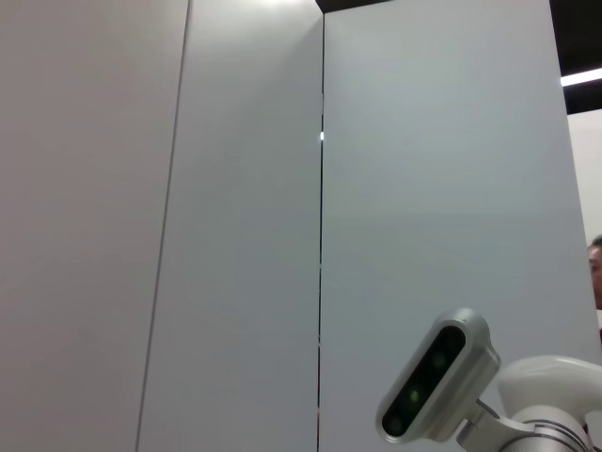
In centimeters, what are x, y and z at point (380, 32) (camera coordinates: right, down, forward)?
(16.7, -38.3, 112.6)

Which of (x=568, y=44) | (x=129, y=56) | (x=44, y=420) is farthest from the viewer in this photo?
(x=568, y=44)

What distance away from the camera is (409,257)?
37.30 inches

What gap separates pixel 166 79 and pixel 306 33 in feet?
1.77

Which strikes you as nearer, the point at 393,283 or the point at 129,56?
the point at 129,56

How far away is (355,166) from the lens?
1.05m

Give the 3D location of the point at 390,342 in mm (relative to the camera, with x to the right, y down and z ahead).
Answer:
(153, 181, 914)

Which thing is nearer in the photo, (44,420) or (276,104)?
(44,420)

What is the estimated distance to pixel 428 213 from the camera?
3.141 feet

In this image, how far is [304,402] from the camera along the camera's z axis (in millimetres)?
874

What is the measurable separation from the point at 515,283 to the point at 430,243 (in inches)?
5.70

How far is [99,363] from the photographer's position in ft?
1.58

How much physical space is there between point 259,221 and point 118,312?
12.71 inches

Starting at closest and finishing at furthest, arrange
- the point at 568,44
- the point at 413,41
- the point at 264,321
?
the point at 264,321 → the point at 413,41 → the point at 568,44

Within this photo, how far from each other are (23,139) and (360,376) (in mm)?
647

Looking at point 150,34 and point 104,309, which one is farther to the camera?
point 150,34

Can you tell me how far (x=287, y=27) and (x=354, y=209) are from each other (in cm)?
33.8

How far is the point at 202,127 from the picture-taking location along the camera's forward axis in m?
0.69

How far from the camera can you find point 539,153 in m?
0.91

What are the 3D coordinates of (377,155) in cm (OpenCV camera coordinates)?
(15.0, -13.2, 103.6)

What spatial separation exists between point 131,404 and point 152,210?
0.19 meters

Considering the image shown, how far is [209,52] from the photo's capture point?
2.375 ft

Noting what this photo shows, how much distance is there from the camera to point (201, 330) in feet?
2.07
